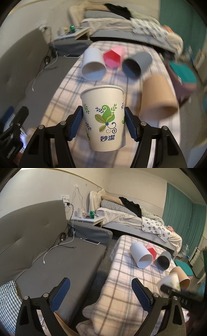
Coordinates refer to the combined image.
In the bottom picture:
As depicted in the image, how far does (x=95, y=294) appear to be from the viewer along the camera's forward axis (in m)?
0.54

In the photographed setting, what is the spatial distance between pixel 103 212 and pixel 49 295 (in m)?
1.55

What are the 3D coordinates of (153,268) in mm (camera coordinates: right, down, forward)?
(232, 50, 294)

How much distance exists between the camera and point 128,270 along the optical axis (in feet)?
0.89

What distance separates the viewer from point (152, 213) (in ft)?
6.81

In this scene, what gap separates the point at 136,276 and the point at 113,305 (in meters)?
0.13

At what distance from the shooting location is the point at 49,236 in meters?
0.60

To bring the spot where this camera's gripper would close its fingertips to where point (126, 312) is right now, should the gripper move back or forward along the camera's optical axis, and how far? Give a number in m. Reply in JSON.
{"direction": "forward", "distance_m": 0.020}

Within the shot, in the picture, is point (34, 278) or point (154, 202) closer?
point (34, 278)

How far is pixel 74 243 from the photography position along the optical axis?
75.5 centimetres

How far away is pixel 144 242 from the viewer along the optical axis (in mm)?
507

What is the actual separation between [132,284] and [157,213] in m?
3.17

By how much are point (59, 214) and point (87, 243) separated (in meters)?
0.43

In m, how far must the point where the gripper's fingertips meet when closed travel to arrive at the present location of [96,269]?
0.44

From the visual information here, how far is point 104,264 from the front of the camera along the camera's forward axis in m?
0.80

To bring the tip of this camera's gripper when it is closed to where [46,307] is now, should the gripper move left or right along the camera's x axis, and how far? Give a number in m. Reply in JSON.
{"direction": "left", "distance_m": 0.047}

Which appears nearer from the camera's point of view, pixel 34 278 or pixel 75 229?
pixel 34 278

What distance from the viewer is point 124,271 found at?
10.34 inches

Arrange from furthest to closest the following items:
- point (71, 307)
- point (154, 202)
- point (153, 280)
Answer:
point (154, 202)
point (71, 307)
point (153, 280)

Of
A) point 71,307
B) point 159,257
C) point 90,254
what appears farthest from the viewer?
point 90,254

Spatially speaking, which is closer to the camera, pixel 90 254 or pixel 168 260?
pixel 168 260

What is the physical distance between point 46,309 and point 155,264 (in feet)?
1.34

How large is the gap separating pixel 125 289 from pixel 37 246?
682 mm

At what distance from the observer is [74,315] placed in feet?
1.06

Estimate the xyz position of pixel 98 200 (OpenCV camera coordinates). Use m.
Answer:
(-0.037, -1.175, 1.378)

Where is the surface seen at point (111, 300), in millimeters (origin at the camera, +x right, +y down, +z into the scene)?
(28, 110, 177)

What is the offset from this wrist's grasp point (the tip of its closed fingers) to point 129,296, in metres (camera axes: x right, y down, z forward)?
(0.078, 0.073, 0.058)
